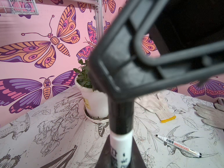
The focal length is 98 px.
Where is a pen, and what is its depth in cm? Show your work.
Position in the image: (120, 144)
Opposite edges: (110, 135), (132, 135)
Size in the image = 132 - 110 = 22 px
True size ~ 1.4 cm
Depth = focal length * true size / size in the image = 98 * 1.4 / 22 = 6.2 cm
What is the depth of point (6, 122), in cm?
36.4
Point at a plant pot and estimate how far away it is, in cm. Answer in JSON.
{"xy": [96, 105], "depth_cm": 34.5}
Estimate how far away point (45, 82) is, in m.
0.456
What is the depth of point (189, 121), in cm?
38.6
